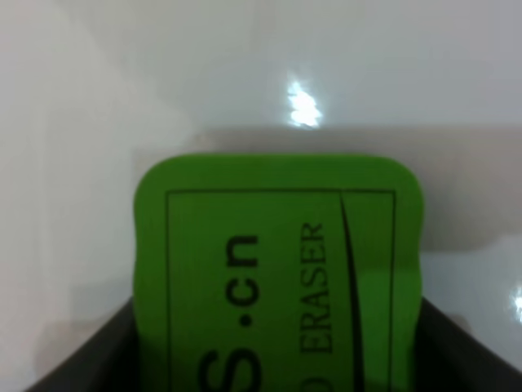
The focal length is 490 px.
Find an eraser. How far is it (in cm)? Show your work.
Position in the image: (277, 270)
Opposite edges: (135, 272), (419, 274)
Span in pixels = √((419 − 135)² + (274 − 272)²) = 284 px
Physical span ≈ 5.5 cm
Depth = focal length × physical span ÷ span in pixels = 490 × 5.5 ÷ 284 = 9.5 cm
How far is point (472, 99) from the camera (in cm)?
11.1
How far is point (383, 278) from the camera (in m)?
0.096
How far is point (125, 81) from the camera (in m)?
0.113
